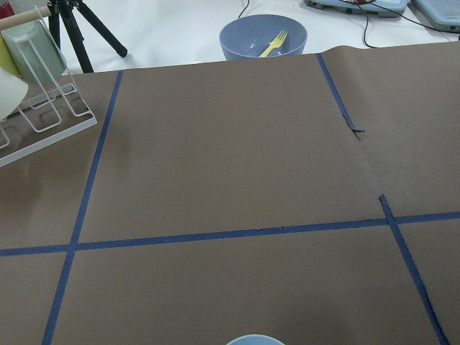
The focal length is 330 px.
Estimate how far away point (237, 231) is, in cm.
42.1
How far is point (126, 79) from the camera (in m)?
0.656
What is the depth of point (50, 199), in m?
0.473
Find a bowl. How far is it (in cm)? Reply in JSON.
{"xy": [245, 37], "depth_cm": 80.9}
